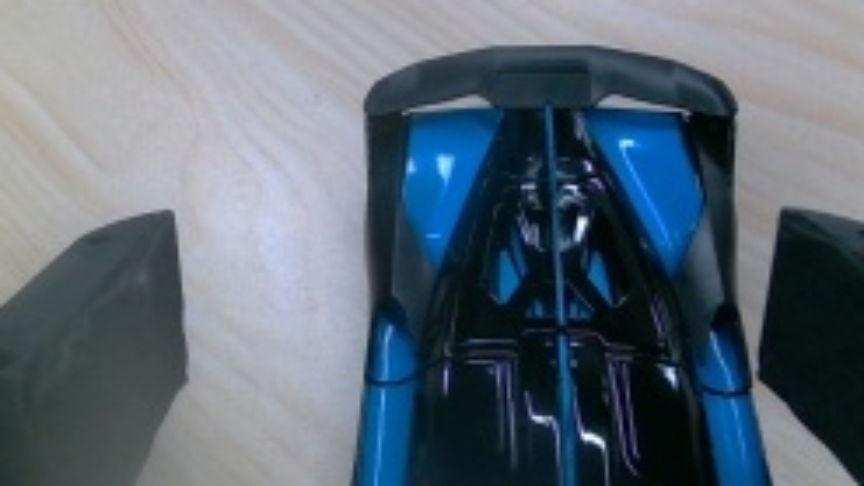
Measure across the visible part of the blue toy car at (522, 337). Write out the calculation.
True size ~ 5.7 cm
Edge pixels: (372, 337), (739, 337)
Size in pixels = 739 - 372 = 367 px
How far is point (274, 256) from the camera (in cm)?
16.5
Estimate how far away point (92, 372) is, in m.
0.074
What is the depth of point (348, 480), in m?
0.139
